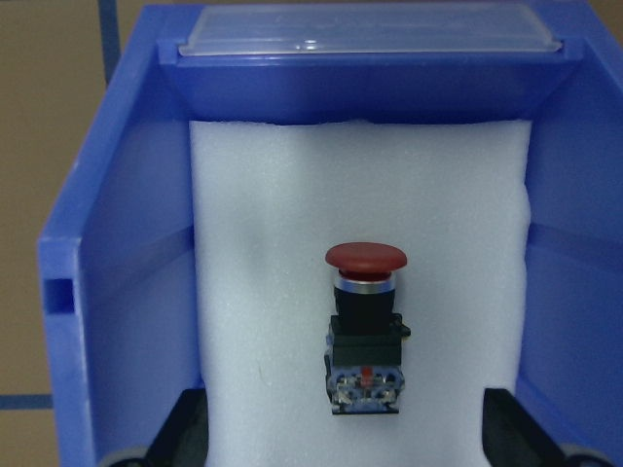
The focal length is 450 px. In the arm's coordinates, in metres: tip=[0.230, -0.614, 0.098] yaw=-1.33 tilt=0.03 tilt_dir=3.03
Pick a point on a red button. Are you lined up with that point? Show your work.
Red button: pixel (360, 260)
Where the gripper would land: (341, 342)
Gap right in the picture ≈ 0.009 m
Gap up in the picture ≈ 0.040 m
Picture right, in the arm's axes = (cos(yaw), sin(yaw)) = (cos(-1.33), sin(-1.33)) = (0.238, -0.971)
Picture up, in the arm's axes = (-sin(yaw), cos(yaw)) = (0.971, 0.238)
Move = gap right × picture right + gap up × picture up = 0.009 × (0.238, -0.971) + 0.040 × (0.971, 0.238) = (0.041, 0.001) m
Goal = tip + move = (0.230, -0.614) + (0.041, 0.001) = (0.271, -0.613) m
Distance to move = √(0.041² + 0.001²) = 0.041 m
Lined up (within 0.02 m)? 0.041 ≥ 0.02, so no
